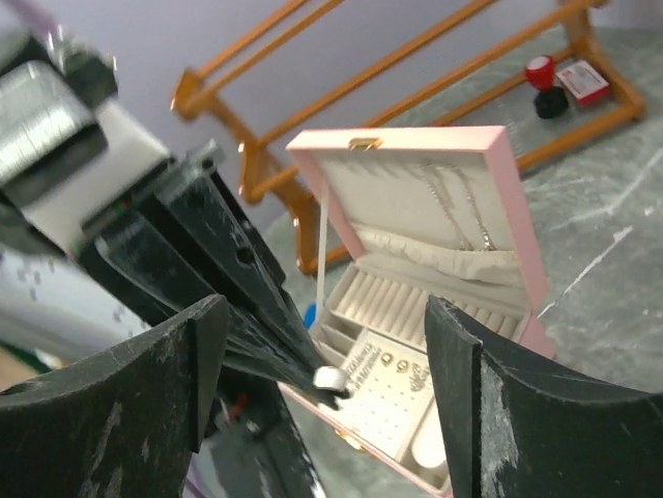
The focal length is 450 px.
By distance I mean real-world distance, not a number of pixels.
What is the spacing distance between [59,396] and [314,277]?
0.637 metres

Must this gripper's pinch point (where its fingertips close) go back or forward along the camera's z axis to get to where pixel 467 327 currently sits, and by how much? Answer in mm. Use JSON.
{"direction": "back", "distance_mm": 43}

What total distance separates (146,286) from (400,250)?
0.323 m

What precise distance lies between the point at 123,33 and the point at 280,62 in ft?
0.764

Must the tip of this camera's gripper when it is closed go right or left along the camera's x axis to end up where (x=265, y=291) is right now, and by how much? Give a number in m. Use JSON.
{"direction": "left", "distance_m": 0.028}

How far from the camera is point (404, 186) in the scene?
1.343 ft

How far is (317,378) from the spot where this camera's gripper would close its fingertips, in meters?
0.062

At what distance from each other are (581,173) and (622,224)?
91 millimetres

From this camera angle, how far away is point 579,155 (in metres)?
0.547

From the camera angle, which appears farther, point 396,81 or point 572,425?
point 396,81

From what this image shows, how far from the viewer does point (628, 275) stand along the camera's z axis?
1.423ft

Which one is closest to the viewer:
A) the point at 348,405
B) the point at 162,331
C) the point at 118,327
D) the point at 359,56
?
the point at 162,331

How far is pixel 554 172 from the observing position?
554 mm

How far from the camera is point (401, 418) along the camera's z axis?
403 mm

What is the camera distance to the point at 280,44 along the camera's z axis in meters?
0.518

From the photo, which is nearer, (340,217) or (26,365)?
(340,217)

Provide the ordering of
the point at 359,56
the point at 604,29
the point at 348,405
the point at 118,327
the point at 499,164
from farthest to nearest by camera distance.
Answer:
the point at 359,56 > the point at 604,29 > the point at 118,327 > the point at 348,405 > the point at 499,164

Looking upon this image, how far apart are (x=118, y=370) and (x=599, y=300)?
46.6 cm

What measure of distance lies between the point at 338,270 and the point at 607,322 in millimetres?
364

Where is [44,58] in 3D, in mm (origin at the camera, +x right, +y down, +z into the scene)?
(-93, -61, 146)

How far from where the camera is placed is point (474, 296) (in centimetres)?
42.5

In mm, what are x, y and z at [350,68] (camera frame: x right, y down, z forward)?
(34, -316, 788)

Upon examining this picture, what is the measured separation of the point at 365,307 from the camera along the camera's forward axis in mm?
515

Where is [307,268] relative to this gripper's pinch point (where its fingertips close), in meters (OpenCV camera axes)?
(-0.035, 0.011, 0.533)

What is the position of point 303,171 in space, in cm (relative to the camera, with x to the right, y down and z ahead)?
(-3.0, -8.1, 47.3)

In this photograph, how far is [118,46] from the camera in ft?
2.128
